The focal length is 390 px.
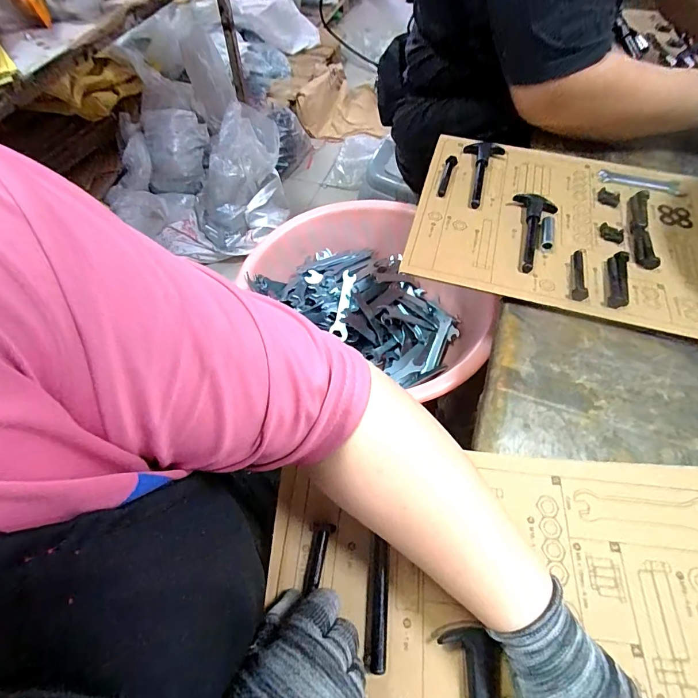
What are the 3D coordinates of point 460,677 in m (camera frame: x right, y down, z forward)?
(0.076, 0.223, 0.265)

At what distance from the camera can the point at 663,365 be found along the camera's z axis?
404mm

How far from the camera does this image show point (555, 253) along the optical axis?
477mm

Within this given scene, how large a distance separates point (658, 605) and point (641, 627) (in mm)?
22

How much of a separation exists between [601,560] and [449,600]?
0.125 meters

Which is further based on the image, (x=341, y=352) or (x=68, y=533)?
(x=341, y=352)

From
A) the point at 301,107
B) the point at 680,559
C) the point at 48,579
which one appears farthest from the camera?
the point at 301,107

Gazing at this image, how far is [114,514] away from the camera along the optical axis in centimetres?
14.7

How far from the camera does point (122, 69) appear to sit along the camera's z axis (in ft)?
4.944

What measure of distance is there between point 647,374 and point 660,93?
429mm

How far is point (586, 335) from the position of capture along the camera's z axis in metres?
0.422

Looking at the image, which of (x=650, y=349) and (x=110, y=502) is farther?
(x=650, y=349)

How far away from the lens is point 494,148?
57.9 centimetres

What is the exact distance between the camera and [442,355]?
0.613m

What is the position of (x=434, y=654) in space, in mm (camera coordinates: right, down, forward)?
(59, 212, 271)

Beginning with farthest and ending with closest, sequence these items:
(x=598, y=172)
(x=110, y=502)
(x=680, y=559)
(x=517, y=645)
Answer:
(x=598, y=172) → (x=680, y=559) → (x=517, y=645) → (x=110, y=502)

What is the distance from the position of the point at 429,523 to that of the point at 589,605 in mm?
175

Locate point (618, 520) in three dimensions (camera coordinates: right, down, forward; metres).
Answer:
(0.219, 0.140, 0.317)

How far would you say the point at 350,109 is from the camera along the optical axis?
6.861 feet

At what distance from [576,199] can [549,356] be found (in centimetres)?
27.2

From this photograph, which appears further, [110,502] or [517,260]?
[517,260]

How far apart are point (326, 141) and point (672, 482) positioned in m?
1.979

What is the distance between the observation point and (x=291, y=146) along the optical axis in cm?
167.2
